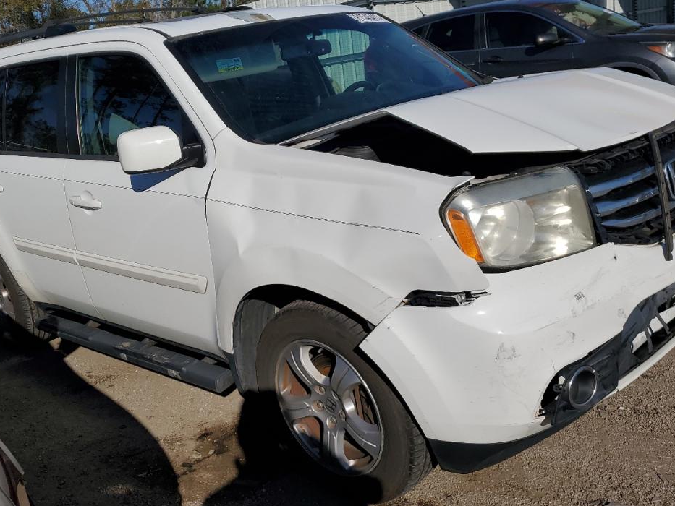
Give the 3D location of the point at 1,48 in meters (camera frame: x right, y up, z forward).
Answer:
(-2.16, 1.31, 5.04)

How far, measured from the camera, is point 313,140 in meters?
3.26

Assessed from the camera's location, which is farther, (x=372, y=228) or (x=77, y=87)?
(x=77, y=87)

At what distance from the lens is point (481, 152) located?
2.73m

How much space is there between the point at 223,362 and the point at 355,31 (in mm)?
1915

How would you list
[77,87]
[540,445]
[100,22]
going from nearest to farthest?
1. [540,445]
2. [77,87]
3. [100,22]

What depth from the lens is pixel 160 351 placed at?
12.6 ft

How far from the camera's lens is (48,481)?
11.8ft

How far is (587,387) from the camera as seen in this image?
262 cm

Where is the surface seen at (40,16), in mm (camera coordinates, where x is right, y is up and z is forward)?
(-11116, 8852, 29518)

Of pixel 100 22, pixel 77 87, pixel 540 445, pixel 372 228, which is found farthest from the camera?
pixel 100 22

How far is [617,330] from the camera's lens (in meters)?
2.66

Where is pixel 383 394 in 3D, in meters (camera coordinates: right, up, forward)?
(0.16, -0.49, 2.77)

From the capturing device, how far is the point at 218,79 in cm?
354

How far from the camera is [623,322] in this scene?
268cm

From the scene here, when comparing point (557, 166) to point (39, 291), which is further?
point (39, 291)

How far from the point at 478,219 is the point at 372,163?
1.49 feet

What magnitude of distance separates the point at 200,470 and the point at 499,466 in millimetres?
1293

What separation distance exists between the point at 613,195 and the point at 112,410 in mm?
2838

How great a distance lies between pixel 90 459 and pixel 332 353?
1542 mm

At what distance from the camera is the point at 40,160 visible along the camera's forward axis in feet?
13.8

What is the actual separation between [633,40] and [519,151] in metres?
7.98

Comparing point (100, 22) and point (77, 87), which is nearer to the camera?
point (77, 87)
